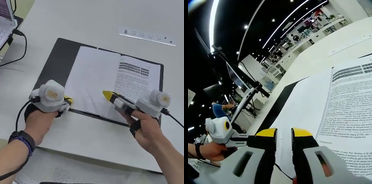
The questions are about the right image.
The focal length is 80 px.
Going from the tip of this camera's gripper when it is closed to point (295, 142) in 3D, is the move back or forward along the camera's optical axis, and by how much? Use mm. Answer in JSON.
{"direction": "back", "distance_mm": 51}

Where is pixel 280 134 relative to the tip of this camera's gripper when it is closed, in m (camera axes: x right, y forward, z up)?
(-0.008, 0.077, -0.052)

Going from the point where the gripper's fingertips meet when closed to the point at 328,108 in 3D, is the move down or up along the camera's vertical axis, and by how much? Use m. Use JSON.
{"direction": "up", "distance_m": 0.032}

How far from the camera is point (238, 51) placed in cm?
342.2

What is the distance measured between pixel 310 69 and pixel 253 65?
4.597 m

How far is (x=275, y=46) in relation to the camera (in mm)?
5074

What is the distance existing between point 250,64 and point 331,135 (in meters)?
4.923

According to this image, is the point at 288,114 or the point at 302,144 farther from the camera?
the point at 288,114

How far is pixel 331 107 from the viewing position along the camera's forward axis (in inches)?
5.30

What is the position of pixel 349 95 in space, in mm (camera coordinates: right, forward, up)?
(132, 112, -6)

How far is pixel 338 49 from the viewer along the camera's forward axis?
268 mm

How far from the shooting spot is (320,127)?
126 mm

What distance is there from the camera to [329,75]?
208 millimetres

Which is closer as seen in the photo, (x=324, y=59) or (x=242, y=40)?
(x=324, y=59)

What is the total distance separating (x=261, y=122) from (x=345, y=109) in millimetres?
356

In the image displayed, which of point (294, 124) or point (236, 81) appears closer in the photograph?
point (294, 124)

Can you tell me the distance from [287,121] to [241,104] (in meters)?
0.328

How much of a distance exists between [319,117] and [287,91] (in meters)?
0.267

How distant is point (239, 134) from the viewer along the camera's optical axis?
0.715 ft

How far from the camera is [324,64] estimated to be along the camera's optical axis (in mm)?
285

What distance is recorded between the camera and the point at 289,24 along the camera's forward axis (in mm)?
4240

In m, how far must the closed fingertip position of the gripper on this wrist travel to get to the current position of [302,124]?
0.063

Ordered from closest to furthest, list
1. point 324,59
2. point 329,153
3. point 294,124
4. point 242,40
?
point 329,153 < point 294,124 < point 324,59 < point 242,40

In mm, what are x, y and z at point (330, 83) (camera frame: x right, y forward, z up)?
(130, 183, 22)

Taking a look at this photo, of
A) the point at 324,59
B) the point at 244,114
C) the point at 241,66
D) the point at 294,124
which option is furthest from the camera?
the point at 241,66

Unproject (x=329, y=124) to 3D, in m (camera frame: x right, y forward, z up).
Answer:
(0.085, 0.114, -0.056)

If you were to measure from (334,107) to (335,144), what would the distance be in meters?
0.072
